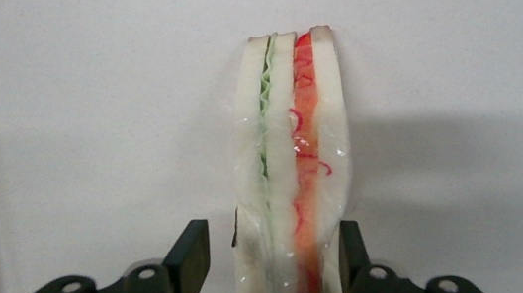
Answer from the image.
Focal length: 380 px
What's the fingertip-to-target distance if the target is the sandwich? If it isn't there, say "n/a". Right now, the sandwich is 0.031 m from the gripper tips.
